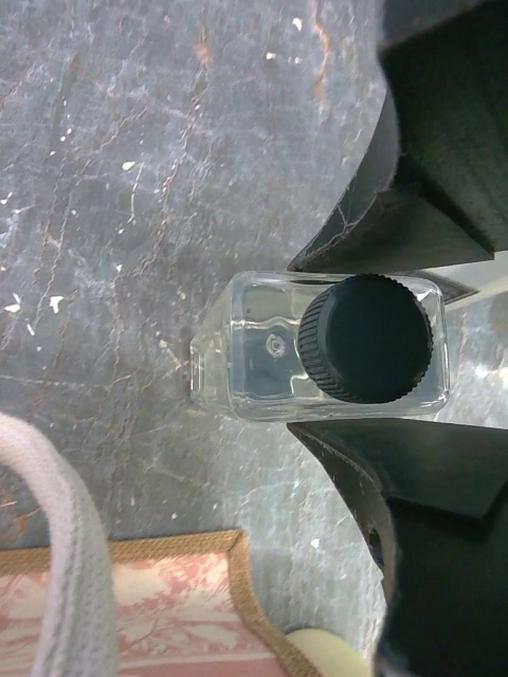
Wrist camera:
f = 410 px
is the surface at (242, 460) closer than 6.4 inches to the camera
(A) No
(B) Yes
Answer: A
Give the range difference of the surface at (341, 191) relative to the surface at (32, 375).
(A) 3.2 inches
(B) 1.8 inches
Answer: A
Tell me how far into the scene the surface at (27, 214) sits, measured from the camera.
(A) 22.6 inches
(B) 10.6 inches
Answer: B
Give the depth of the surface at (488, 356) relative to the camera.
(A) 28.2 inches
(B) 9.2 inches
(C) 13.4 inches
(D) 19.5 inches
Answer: C
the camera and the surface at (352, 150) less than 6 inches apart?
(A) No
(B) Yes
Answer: A
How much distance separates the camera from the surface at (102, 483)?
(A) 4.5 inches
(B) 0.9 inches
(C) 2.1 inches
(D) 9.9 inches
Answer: D
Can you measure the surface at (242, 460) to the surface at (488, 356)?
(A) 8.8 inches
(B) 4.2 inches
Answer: A
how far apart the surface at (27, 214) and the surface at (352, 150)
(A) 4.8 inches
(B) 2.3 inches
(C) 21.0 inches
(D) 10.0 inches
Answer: D
